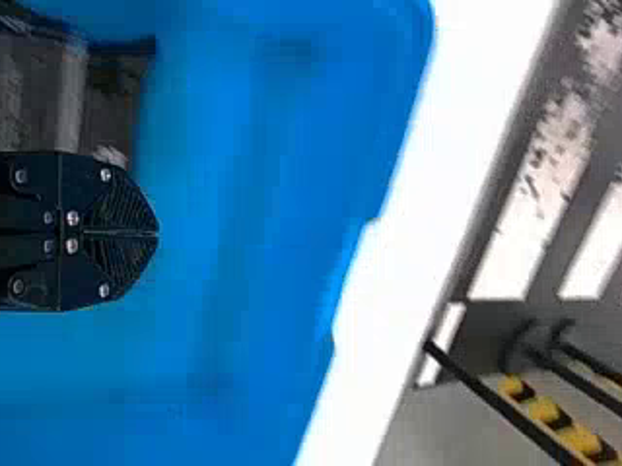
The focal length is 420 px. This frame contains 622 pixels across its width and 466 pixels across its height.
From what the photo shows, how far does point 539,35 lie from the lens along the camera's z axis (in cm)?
39.4

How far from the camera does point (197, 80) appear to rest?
9.29 inches

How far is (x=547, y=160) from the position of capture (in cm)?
172.1

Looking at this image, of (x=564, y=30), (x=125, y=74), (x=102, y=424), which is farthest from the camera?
(x=564, y=30)

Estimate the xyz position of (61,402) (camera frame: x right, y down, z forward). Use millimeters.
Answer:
(-166, 113, 269)

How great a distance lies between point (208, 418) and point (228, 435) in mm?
19

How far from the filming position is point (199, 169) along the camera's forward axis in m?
0.26

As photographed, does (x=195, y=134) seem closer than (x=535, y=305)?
Yes

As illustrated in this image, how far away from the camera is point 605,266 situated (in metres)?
2.36

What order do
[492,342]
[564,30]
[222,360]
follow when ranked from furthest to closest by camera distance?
[492,342], [564,30], [222,360]

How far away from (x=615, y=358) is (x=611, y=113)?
1.95 metres

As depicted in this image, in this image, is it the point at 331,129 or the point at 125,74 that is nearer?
the point at 125,74

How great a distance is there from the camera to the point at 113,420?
0.905 feet

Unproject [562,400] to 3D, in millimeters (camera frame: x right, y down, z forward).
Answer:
(1254, 841, 2159)

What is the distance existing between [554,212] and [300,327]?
6.415 ft

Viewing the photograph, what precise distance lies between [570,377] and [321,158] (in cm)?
225.5

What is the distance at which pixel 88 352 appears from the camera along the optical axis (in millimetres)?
267

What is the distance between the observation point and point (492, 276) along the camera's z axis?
1849 millimetres

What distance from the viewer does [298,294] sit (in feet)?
0.90

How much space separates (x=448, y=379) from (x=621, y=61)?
1510mm

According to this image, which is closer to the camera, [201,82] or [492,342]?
[201,82]

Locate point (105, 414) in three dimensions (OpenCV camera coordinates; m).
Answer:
(-0.139, 0.124, 0.277)

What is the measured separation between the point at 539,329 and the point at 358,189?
7.690ft
